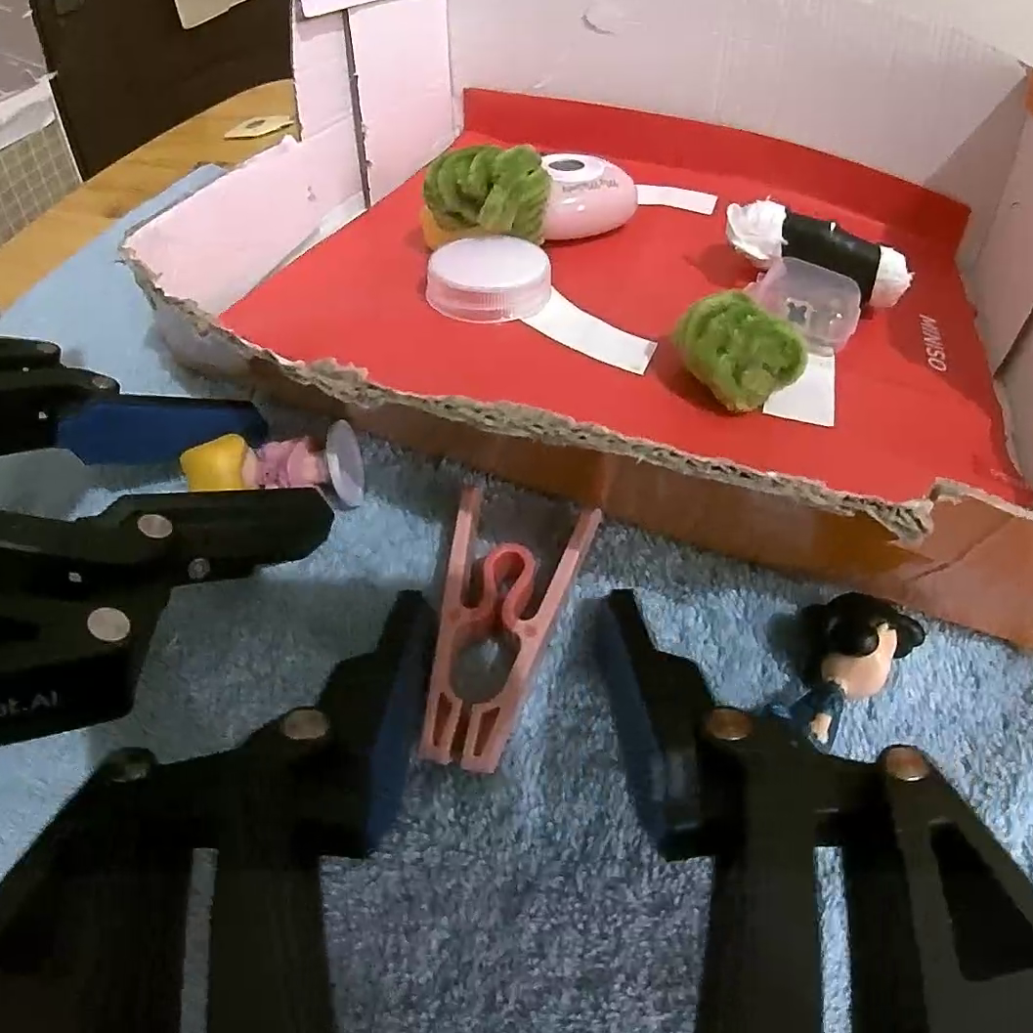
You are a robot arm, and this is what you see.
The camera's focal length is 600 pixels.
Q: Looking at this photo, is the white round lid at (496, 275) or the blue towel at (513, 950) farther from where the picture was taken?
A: the white round lid
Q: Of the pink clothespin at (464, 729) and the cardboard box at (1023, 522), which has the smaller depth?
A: the cardboard box
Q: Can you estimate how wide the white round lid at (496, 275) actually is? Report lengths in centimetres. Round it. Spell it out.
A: four centimetres
